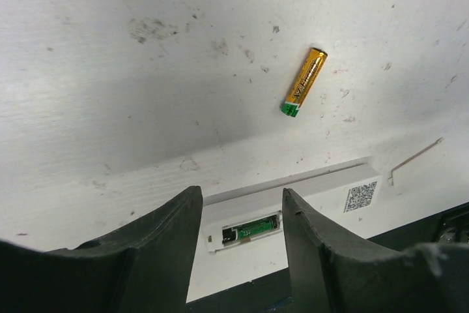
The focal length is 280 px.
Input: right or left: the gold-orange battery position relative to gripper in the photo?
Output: Right
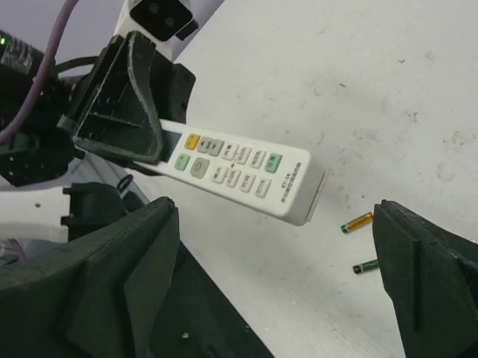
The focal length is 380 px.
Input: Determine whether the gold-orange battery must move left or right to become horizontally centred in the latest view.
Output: Left
